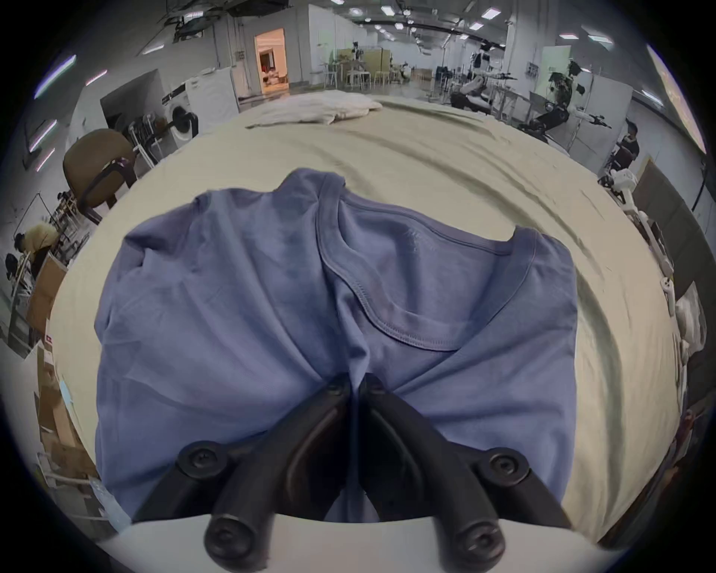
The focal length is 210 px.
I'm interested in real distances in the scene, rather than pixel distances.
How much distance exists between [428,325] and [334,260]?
8.2 cm

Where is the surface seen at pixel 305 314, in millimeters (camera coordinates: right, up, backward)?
(-37, -19, -144)

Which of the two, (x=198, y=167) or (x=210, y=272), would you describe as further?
(x=198, y=167)

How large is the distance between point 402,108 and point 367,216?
47.5 cm

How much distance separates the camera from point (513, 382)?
4.51 inches

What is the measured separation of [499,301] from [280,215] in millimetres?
205

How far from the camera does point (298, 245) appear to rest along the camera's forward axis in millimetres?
164

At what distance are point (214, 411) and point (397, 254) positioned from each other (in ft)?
0.590

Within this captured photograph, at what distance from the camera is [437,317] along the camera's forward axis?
14.5 cm

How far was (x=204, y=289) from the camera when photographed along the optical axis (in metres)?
0.147

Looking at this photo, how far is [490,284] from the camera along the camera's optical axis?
157 millimetres

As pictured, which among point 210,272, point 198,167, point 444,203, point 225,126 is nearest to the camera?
point 210,272

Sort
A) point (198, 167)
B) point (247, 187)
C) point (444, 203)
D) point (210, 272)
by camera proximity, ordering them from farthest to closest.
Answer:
point (198, 167) > point (247, 187) > point (444, 203) > point (210, 272)

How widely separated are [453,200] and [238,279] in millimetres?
206

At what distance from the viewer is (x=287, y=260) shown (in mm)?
160

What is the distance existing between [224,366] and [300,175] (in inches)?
7.71

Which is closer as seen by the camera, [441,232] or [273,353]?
[273,353]

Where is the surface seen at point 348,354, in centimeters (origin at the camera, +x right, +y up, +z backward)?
(-0.6, -4.2, -12.7)

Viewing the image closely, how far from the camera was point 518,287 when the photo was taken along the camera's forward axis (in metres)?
0.143

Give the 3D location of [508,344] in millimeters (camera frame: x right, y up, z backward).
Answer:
(111, -42, -127)

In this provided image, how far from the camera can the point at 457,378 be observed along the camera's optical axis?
4.82 inches

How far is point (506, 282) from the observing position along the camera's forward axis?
148 mm
